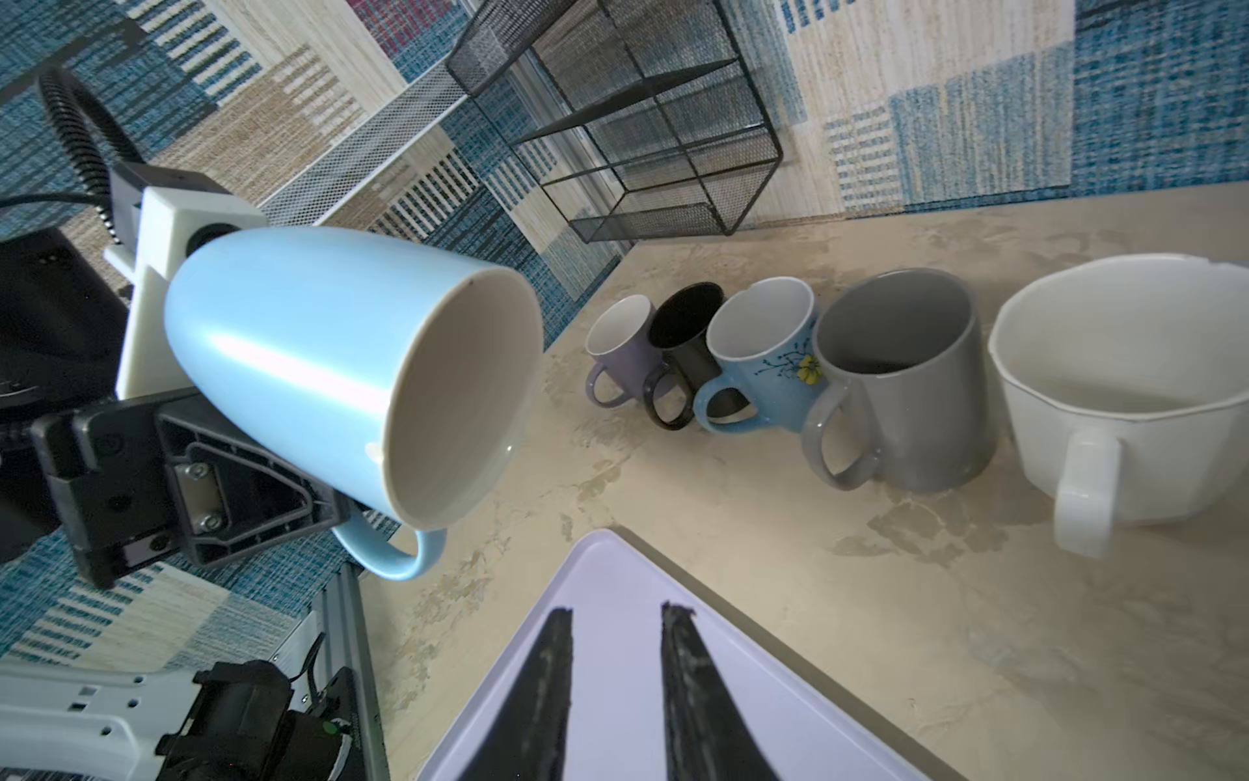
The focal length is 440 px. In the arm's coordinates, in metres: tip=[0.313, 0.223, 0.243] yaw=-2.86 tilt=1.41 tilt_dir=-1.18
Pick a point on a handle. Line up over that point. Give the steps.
Handle: pixel (400, 561)
Where the gripper would land: below the picture
Gap right in the picture ≈ -0.097 m
Gap up in the picture ≈ 0.050 m
Picture right, in the arm's axes = (cos(yaw), sin(yaw)) = (cos(-2.86), sin(-2.86)) = (-0.961, -0.278)
Picture up, in the arm's axes = (-sin(yaw), cos(yaw)) = (0.278, -0.961)
Move = gap right × picture right + gap up × picture up = -0.097 × (-0.961, -0.278) + 0.050 × (0.278, -0.961) = (0.107, -0.021) m
Target = tip + move = (0.313, 0.223) + (0.107, -0.021) = (0.420, 0.202) m
Distance to move = √(0.107² + (-0.021)²) = 0.109 m
Already lined up (within 0.02 m)? 0.109 ≥ 0.02, so no
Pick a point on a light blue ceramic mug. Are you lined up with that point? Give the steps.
Light blue ceramic mug: pixel (291, 351)
Where the gripper would land: below the picture
Gap right in the picture ≈ -0.055 m
Gap up in the picture ≈ 0.055 m
Picture right, in the arm's axes = (cos(yaw), sin(yaw)) = (cos(-2.86), sin(-2.86)) = (-0.961, -0.278)
Picture up, in the arm's axes = (-sin(yaw), cos(yaw)) = (0.278, -0.961)
Move = gap right × picture right + gap up × picture up = -0.055 × (-0.961, -0.278) + 0.055 × (0.278, -0.961) = (0.068, -0.038) m
Target = tip + move = (0.313, 0.223) + (0.068, -0.038) = (0.381, 0.185) m
Distance to move = √(0.068² + (-0.038)²) = 0.078 m
Lined up (within 0.02 m)? 0.078 ≥ 0.02, so no
